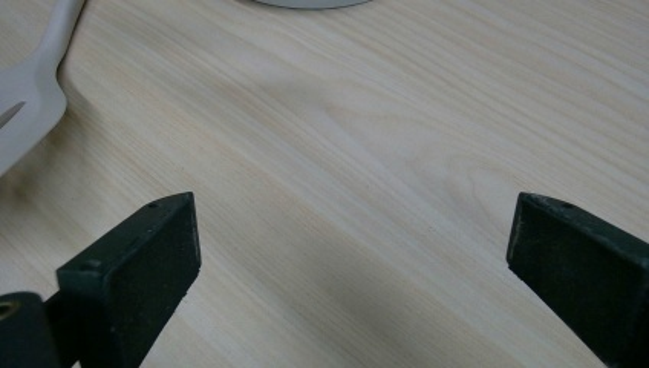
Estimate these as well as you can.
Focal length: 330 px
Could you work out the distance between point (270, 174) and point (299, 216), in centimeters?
I get 2.9 cm.
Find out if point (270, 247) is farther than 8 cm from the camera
yep
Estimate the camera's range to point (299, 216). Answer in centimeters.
Estimated at 17.2 cm.
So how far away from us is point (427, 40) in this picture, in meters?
The depth is 0.209 m.
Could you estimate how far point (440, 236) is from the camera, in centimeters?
Close to 16.8 cm.
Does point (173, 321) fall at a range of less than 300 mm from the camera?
yep
